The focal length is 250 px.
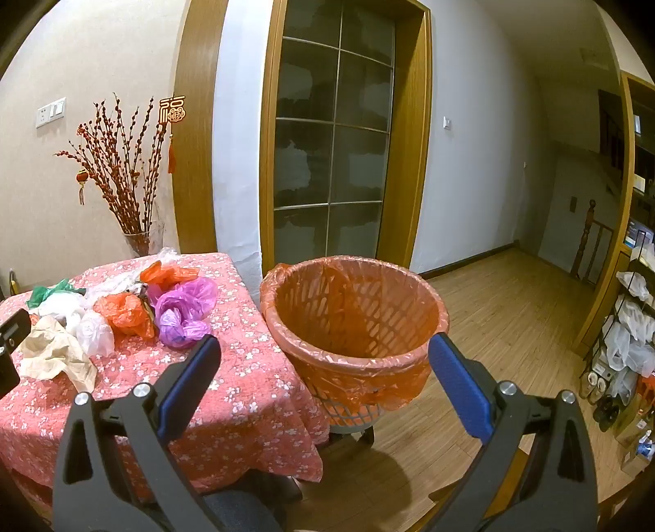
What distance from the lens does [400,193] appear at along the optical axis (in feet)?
5.159

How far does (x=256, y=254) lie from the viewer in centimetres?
110.6

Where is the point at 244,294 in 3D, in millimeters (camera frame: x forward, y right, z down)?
(387, -130, 44)

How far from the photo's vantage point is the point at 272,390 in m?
0.229

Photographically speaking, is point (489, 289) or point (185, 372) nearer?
point (185, 372)

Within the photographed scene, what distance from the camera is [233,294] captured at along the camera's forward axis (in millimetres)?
381

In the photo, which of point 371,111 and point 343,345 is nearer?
point 343,345

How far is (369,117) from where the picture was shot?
1400 millimetres

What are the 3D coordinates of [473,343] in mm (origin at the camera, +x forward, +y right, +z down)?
(1258, 875, 454)

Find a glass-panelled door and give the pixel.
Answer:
(332, 164)

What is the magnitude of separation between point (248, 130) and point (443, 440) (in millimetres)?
1468

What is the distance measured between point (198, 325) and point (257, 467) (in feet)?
0.671

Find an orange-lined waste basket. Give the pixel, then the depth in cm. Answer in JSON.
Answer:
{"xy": [356, 319], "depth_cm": 52.6}

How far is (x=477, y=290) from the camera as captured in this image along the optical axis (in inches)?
71.56

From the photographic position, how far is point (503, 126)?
1.763 m

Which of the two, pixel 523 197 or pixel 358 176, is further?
pixel 523 197

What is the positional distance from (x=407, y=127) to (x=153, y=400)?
171.5 centimetres

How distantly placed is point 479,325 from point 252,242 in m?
1.460

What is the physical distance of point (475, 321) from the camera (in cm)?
144.5
